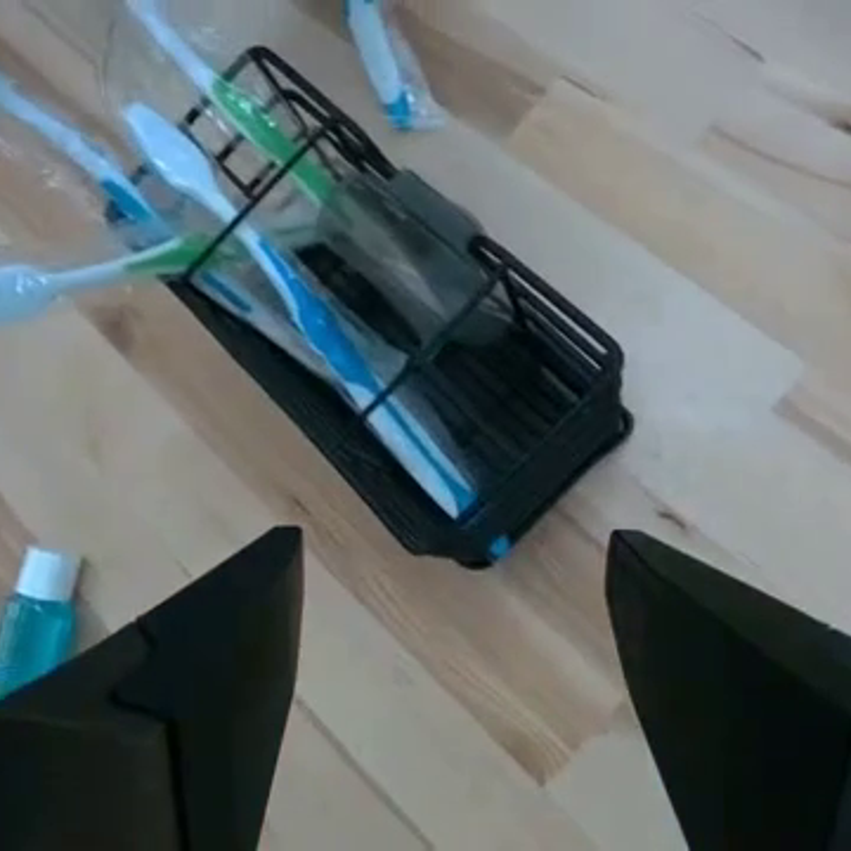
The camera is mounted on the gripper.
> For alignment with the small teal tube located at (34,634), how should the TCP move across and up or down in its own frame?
6.2 inches left / 5.4 inches down
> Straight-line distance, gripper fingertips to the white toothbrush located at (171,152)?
6.7 inches
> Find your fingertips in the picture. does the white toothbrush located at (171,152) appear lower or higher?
higher
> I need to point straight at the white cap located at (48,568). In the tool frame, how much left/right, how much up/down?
6.0 inches left / 4.4 inches down
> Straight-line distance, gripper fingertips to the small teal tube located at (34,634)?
10.6 inches
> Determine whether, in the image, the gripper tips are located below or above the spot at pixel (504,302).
below
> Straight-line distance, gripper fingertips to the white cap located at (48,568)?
10.3 inches
